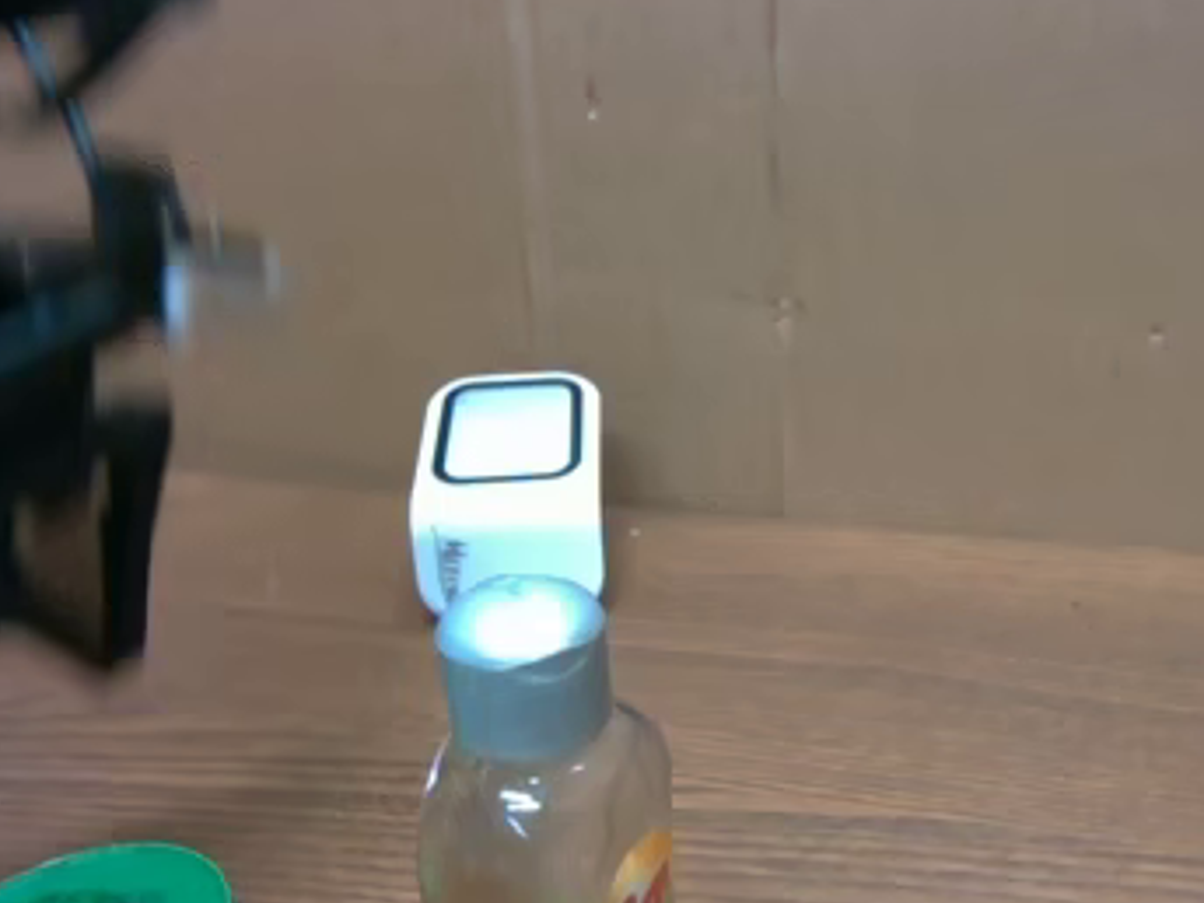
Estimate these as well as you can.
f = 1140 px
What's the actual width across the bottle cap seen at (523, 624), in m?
Approximately 0.029 meters
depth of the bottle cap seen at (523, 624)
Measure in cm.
Approximately 20.6 centimeters
